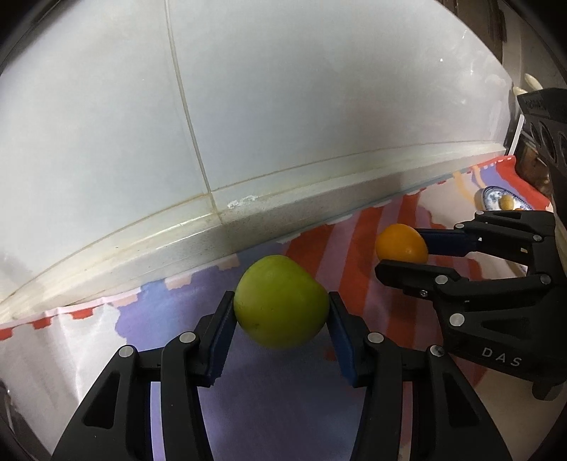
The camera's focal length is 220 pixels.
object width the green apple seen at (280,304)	4.7 centimeters
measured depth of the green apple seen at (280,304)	9.2 centimeters
